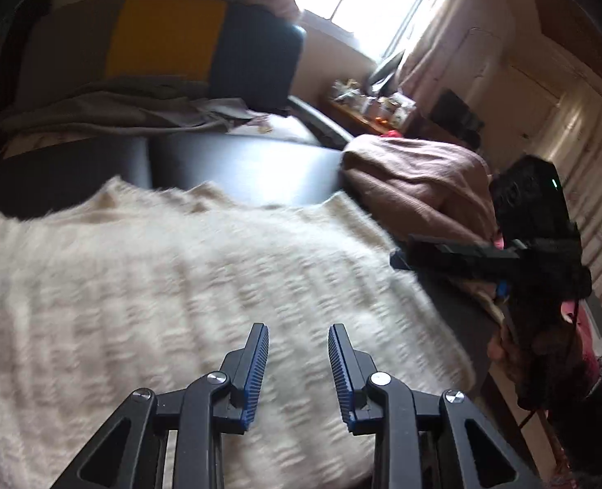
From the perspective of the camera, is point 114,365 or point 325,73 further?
point 325,73

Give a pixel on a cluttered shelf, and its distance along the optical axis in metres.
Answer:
(368, 104), 1.190 metres

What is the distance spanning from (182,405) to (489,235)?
1.594 ft

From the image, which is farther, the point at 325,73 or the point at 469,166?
the point at 325,73

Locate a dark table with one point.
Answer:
(242, 166)

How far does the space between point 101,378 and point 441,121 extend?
2.688 meters

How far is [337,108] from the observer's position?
121.9cm

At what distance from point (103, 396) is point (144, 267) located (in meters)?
0.088

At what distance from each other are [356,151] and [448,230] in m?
0.207

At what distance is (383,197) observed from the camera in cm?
36.8

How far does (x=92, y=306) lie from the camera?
0.346 feet

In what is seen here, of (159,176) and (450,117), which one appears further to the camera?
(450,117)

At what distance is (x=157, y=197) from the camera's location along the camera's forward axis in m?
0.209

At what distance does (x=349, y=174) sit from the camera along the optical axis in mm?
415

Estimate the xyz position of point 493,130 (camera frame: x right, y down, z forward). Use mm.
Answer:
(2152, -1328, 2001)

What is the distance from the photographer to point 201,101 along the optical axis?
65.5cm

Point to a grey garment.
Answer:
(98,108)

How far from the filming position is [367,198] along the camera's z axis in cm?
38.4

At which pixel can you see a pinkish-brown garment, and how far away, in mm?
(418, 178), 376 mm

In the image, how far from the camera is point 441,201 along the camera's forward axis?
358 mm

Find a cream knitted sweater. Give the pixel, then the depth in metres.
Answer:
(180, 288), 0.145 metres

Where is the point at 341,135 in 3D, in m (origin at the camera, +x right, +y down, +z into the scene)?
(0.137, -0.367, 0.786)
